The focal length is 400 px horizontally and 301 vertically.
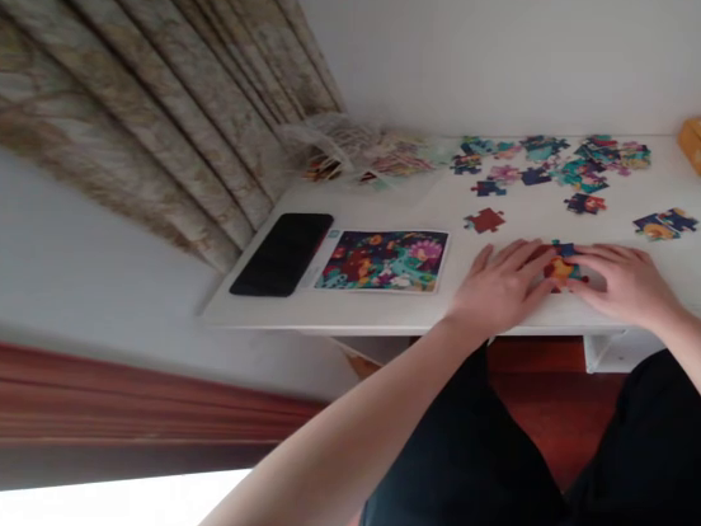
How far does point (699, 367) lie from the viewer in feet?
0.984

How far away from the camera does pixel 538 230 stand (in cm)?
50.7

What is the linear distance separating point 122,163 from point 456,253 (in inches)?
13.93

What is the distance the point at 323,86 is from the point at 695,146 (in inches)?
24.02

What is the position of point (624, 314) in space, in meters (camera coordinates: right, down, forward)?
(0.281, 0.085, 0.375)

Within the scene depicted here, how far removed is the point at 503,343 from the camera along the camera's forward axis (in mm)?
1127

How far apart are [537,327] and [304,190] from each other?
1.502 ft

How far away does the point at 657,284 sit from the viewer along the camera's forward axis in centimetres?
36.0

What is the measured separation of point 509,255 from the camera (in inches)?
18.30

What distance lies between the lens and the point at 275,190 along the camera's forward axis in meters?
0.696

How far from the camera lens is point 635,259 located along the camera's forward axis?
0.398m

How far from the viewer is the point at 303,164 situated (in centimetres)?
74.0

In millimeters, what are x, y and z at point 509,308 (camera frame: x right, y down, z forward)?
(166, 72, 428)

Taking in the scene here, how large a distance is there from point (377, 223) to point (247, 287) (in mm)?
191

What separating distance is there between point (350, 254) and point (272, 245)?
0.114 meters

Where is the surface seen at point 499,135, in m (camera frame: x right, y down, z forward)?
(0.251, -0.306, 0.663)

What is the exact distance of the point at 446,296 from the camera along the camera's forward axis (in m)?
0.511
